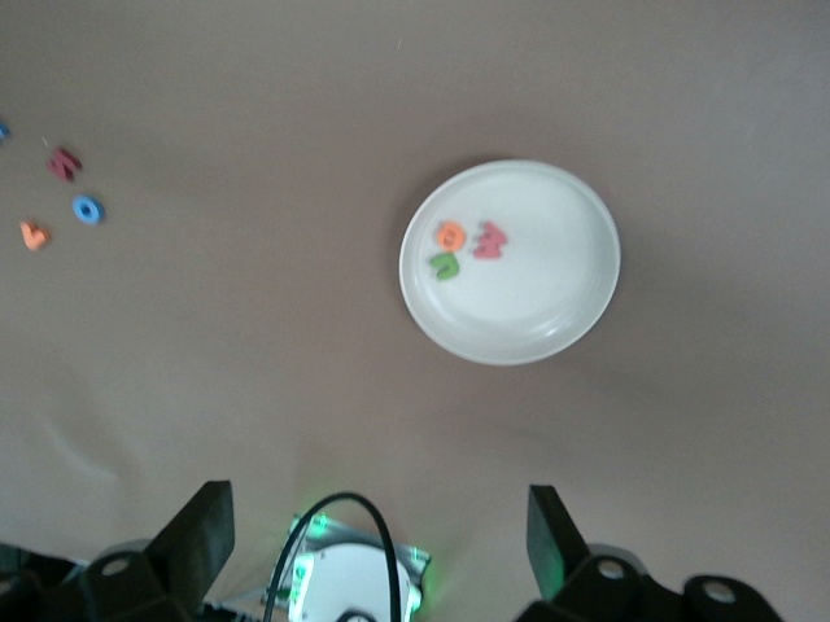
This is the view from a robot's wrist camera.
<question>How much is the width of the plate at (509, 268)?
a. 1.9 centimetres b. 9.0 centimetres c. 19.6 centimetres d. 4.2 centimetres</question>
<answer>c</answer>
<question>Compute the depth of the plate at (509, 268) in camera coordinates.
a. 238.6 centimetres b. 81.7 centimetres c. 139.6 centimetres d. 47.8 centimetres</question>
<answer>d</answer>
